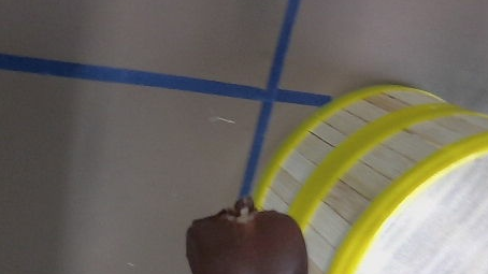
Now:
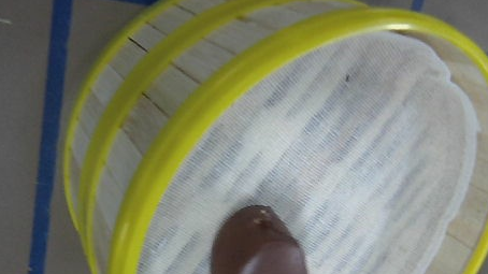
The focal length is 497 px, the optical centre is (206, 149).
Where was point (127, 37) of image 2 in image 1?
[308, 130]
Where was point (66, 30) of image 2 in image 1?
[265, 125]
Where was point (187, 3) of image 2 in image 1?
[354, 109]
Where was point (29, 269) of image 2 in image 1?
out of view
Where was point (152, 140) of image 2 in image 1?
[357, 215]
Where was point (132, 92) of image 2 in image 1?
[330, 178]
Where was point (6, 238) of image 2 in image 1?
hidden
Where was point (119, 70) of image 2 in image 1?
[310, 157]
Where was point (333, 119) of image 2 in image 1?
[461, 194]
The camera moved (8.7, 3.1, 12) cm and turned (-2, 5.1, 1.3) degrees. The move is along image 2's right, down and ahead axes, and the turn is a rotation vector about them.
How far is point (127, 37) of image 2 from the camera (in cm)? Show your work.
Match in image 1: (308, 130)
Lens distortion: small
Without the rotation = (308, 130) rotated by (2, -5.1, -1.3) degrees = (262, 111)
Disparity in x = 262 - 127 = 135 px
Pixels from centre = 262 - 206 = 56 px
Depth = (focal length * move right - pixels from centre * move ahead) / disparity = (497 * 8.7 - 56 * 12) / 135 = (4323.9 - 672) / 135 = 3651.9 / 135 = 27.1 cm
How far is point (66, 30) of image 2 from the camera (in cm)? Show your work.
Match in image 1: (265, 125)
Lens distortion: small
Without the rotation = (265, 125) rotated by (2, -5.1, -1.3) degrees = (220, 107)
Disparity in x = 220 - 66 = 154 px
Pixels from centre = 220 - 206 = 14 px
Depth = (focal length * move right - pixels from centre * move ahead) / disparity = (497 * 8.7 - 14 * 12) / 154 = (4323.9 - 168) / 154 = 4155.9 / 154 = 27.0 cm
